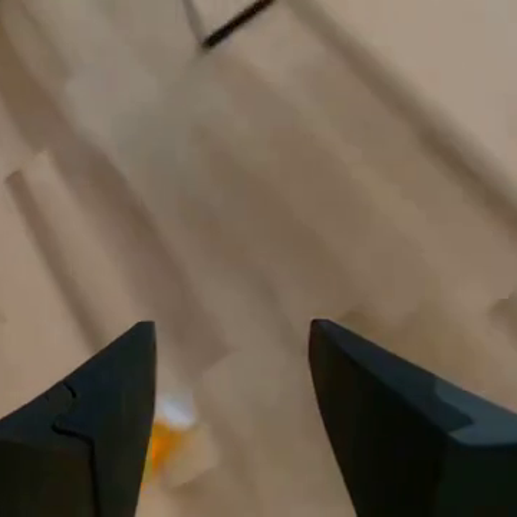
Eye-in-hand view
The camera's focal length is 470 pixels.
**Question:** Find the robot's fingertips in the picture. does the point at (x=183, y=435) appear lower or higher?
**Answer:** The point at (x=183, y=435) is lower in the picture.

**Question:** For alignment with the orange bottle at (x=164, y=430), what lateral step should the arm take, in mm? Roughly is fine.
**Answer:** Something like 31 millimetres to the left.

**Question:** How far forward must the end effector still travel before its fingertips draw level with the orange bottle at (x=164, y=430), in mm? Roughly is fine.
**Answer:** 143 millimetres in the pointing direction.

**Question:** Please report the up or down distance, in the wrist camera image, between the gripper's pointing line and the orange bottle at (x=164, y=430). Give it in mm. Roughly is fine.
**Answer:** Estimate: 151 millimetres down.

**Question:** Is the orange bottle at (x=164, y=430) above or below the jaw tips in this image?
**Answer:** In the image, the orange bottle at (x=164, y=430) is below the jaw tips.

